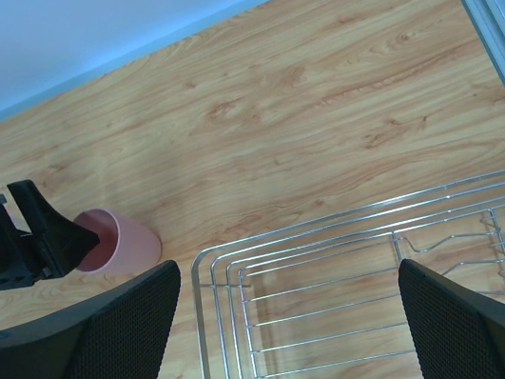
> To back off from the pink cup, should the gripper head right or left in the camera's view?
right
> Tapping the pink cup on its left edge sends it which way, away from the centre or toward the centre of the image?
toward the centre
